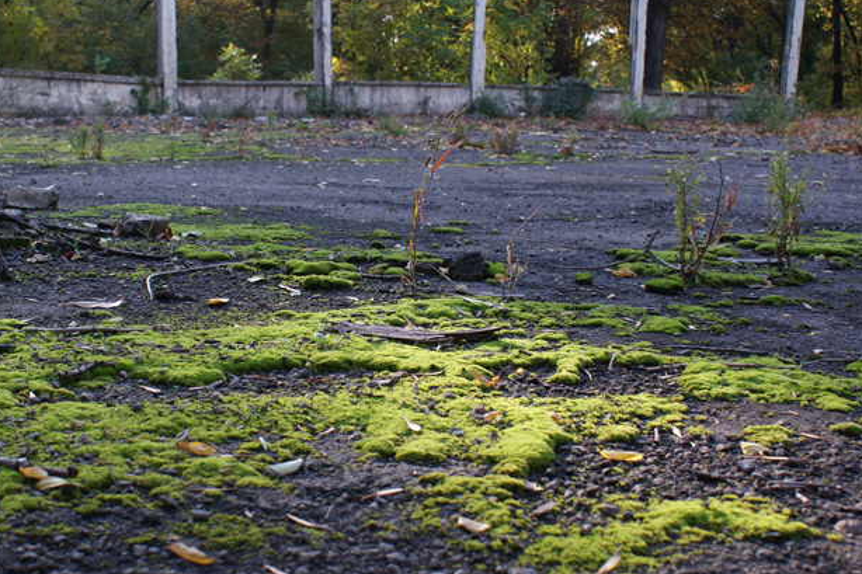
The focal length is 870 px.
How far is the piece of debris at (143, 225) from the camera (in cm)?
427.3
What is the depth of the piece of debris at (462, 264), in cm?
362.3
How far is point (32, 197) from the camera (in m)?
4.789
